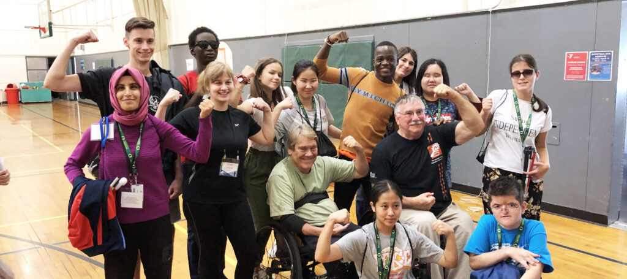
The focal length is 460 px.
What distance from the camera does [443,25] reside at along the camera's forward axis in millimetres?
5508

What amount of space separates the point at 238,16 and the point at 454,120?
26.5 feet

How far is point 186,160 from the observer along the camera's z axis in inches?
100

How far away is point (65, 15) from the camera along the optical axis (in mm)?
20875

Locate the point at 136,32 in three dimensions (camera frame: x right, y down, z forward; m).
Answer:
(-0.94, -0.57, 2.43)

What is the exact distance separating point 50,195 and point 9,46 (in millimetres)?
18300

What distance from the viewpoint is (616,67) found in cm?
411

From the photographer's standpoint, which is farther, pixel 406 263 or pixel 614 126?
pixel 614 126

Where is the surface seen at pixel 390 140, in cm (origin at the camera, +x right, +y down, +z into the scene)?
(45, 0, 268)

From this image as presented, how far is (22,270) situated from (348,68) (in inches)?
115

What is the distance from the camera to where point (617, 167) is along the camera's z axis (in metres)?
4.26

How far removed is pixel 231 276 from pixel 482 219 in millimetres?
1864

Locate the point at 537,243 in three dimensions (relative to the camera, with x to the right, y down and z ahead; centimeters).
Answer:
(104, 48, 211)

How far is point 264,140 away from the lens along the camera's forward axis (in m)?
2.59

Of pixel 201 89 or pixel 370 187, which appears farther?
pixel 370 187

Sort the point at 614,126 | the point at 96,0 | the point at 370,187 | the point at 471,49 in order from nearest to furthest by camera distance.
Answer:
the point at 370,187
the point at 614,126
the point at 471,49
the point at 96,0

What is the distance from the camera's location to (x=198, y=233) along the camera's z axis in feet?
7.95

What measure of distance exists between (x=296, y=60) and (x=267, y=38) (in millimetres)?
1328

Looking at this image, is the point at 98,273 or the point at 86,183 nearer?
the point at 86,183

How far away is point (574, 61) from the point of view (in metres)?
4.39

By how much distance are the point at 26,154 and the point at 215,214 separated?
8.01 metres

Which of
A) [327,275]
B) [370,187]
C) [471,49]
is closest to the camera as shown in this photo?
[327,275]

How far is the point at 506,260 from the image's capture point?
7.05ft
